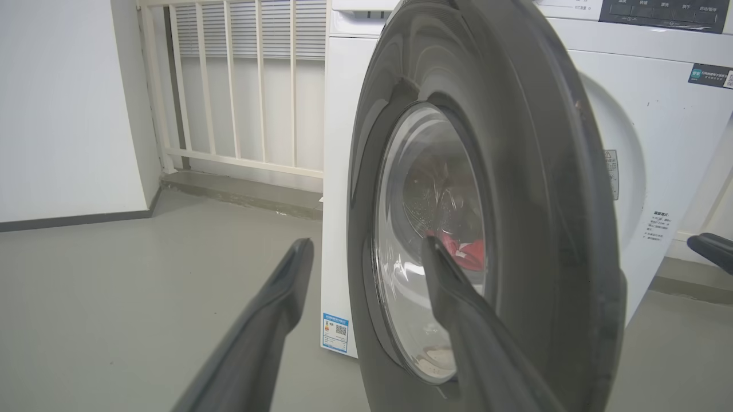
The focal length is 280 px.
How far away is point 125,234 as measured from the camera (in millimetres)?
1269

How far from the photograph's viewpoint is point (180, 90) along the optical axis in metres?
1.526

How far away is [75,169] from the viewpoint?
49.74 inches

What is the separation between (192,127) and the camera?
162.5 centimetres

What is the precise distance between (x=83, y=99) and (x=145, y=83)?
373mm

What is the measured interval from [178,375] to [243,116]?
1.306m

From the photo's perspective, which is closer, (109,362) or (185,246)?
(109,362)

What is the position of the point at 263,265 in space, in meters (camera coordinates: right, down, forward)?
(-0.417, 0.176, 1.125)

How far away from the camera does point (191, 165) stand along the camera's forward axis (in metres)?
1.786

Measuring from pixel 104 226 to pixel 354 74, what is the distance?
1582 mm

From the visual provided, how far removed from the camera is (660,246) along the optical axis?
42.7 cm

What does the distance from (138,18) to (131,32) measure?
15.8 cm

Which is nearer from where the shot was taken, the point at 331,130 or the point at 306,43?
the point at 331,130

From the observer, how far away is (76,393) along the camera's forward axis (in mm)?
556

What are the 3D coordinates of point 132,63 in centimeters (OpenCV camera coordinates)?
(-116.2, -79.1, 131.3)

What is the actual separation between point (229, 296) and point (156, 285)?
274 mm

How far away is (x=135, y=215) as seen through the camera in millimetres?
1442

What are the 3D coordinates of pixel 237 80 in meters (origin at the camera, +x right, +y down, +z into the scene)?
(-0.682, -0.750, 1.444)

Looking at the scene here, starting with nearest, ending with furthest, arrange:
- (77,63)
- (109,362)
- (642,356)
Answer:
(109,362), (642,356), (77,63)

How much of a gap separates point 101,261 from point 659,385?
189.8cm

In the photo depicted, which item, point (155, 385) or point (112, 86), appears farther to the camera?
point (112, 86)

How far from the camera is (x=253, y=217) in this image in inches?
60.78

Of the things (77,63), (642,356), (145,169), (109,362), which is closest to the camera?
(109,362)
